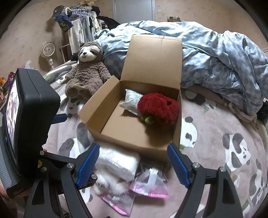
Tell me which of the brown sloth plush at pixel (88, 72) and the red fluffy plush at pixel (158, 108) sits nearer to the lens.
red fluffy plush
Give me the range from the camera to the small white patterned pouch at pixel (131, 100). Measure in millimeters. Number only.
347
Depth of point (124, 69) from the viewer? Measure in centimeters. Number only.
38.4
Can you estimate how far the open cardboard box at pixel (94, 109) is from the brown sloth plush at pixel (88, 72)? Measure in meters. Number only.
0.202
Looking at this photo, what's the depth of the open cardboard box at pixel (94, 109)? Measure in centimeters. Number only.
28.1
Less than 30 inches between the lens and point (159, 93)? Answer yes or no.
yes
